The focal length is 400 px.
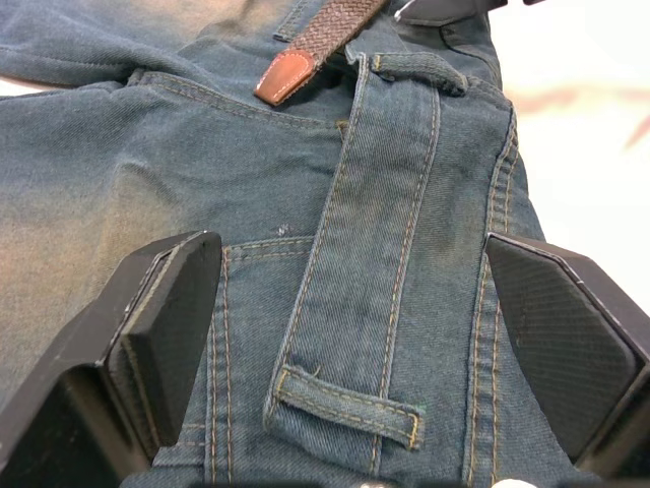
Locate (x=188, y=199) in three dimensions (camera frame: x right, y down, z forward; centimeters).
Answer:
(-6.7, -2.2, 19.8)

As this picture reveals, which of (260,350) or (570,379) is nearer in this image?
(570,379)

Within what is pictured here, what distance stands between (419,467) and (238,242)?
11.5cm

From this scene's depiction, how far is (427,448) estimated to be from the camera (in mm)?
133

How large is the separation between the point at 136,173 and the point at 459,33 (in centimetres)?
23.3

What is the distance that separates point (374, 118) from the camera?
20.8cm

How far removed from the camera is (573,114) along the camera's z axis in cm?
26.4

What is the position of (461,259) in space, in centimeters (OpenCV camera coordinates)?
(6.1, 0.7, 17.7)

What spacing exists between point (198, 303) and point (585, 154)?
251mm

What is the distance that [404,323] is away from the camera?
159mm

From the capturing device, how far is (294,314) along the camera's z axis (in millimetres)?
158

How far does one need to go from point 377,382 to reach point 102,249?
137mm

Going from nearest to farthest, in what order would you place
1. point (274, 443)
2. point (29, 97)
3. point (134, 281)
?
point (134, 281)
point (274, 443)
point (29, 97)

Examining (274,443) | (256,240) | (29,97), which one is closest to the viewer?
(274,443)

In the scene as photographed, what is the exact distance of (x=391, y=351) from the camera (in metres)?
0.152

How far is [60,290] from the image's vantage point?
174 mm

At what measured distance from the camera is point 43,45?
26.9 cm

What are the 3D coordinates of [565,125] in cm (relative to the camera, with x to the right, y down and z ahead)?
(15.5, -7.6, 25.6)

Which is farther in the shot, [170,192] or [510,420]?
[170,192]

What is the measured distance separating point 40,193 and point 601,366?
24.3cm

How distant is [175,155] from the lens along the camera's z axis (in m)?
0.214

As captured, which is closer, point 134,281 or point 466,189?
point 134,281

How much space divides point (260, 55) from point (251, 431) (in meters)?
0.237
